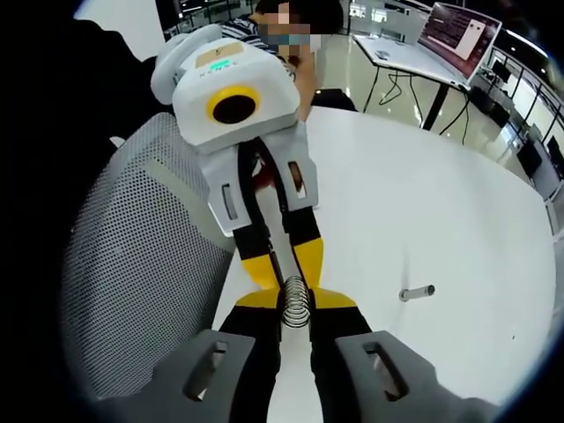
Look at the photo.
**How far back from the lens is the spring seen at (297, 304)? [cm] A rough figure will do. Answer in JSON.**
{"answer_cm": 11}

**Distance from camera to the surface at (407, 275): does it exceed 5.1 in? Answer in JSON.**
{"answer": true}

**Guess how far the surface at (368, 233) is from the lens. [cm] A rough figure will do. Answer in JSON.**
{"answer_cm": 23}

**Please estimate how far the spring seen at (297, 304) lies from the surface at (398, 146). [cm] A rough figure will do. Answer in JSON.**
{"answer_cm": 34}

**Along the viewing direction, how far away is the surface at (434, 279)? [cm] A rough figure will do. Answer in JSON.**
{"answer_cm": 18}

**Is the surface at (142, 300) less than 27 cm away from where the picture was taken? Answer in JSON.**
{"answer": true}

